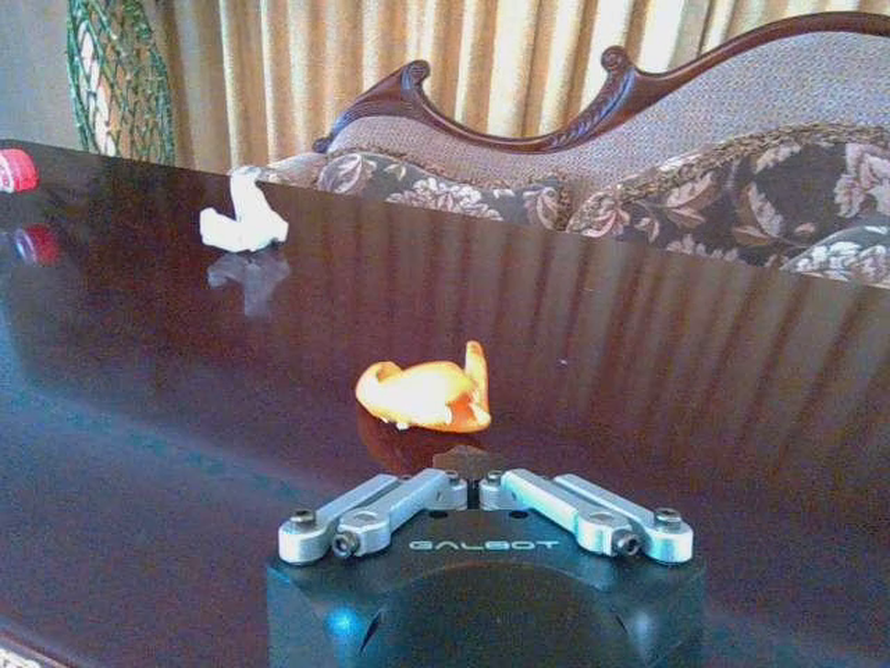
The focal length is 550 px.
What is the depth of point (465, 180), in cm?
152.3
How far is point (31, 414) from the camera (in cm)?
23.2
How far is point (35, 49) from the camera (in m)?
2.27
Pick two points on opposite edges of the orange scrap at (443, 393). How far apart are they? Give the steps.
Actual span ≈ 5.7 cm
Edges: (365, 411), (488, 383)
Apparent span = √((488 - 365)² + (411 - 383)²) = 126 px
